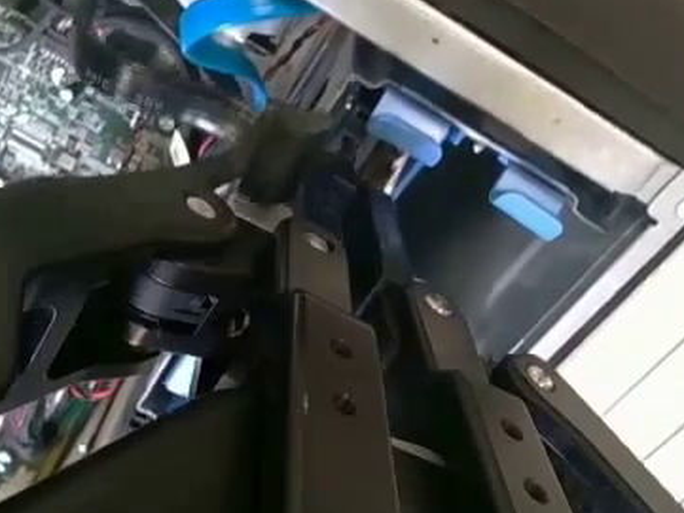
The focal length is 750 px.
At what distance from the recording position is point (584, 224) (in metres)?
0.17

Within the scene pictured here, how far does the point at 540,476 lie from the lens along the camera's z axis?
9.1cm

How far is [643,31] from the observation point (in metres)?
0.13

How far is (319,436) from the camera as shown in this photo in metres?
0.08

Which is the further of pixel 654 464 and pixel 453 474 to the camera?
pixel 654 464

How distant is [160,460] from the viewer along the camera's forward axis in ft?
0.25

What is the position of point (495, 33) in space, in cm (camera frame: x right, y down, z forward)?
(2.8, -4.0, 13.5)

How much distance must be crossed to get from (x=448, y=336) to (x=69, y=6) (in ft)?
0.74

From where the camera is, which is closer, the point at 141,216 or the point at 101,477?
the point at 101,477

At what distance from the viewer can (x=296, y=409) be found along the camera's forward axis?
0.08m

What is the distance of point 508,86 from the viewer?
139mm

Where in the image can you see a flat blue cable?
(205, 25)

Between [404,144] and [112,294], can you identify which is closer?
[112,294]

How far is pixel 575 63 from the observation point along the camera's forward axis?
13.7 cm

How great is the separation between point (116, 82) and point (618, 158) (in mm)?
94

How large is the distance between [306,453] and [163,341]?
0.131 feet

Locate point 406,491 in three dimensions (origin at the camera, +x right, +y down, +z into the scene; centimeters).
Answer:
(0.7, 2.7, 8.9)

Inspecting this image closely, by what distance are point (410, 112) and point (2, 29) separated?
0.685 feet
